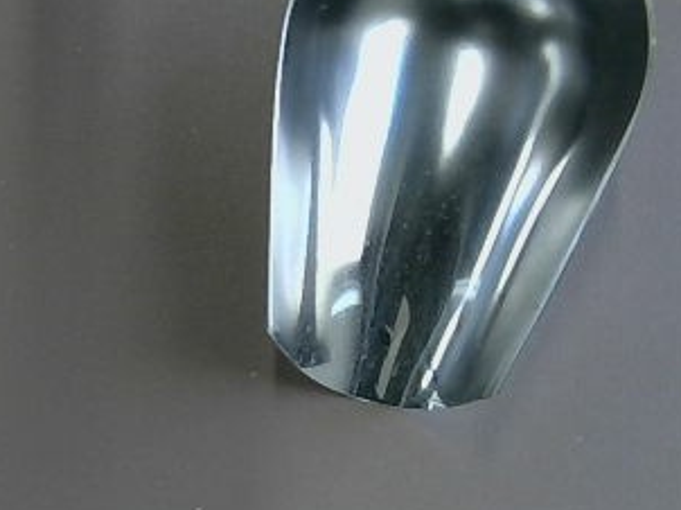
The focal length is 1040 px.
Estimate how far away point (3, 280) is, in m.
0.327
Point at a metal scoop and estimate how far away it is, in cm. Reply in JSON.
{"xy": [470, 32], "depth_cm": 28.8}
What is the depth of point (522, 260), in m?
0.286
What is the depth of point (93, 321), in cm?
32.4
